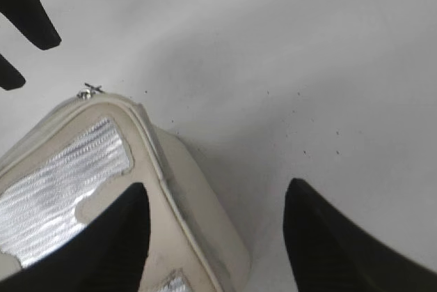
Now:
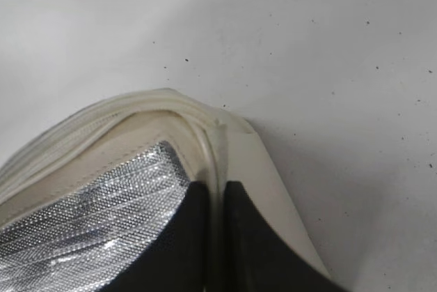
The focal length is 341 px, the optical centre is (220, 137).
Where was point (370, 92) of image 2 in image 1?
[269, 103]
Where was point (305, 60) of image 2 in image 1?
[229, 86]
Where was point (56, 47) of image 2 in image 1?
[54, 82]
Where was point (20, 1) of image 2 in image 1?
[29, 51]
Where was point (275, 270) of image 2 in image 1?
on the gripper
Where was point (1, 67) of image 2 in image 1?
[9, 98]
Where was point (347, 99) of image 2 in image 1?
[256, 108]
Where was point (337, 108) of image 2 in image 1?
[250, 115]
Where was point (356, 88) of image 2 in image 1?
[261, 102]
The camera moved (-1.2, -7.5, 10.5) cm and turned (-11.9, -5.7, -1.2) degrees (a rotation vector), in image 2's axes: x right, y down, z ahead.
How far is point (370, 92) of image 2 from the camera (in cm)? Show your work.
Same point in image 1: (269, 103)
Lens distortion: small
Without the rotation = (269, 103) rotated by (11.9, 5.7, 1.2) degrees = (309, 29)
Shift in y = 29 − 92 = -63 px
Pixels from centre = 29 − 137 = -108 px
Depth = (focal length × move down − pixels from centre × move ahead) ÷ shift = (341 × (-7.5) − (-108) × 10.5) ÷ (-63) = (-2557.5 − (-1134)) ÷ (-63) = -1423.5 ÷ (-63) = 22.6 cm
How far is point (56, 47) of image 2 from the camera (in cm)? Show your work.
Same point in image 1: (54, 82)
Lens distortion: small
Without the rotation = (54, 82) rotated by (11.9, 5.7, 1.2) degrees = (88, 7)
Shift in y = 7 − 47 = -40 px
Pixels from centre = 7 − 137 = -130 px
Depth = (focal length × move down − pixels from centre × move ahead) ÷ shift = (341 × (-7.5) − (-130) × 10.5) ÷ (-40) = (-2557.5 − (-1365)) ÷ (-40) = -1192.5 ÷ (-40) = 29.8 cm
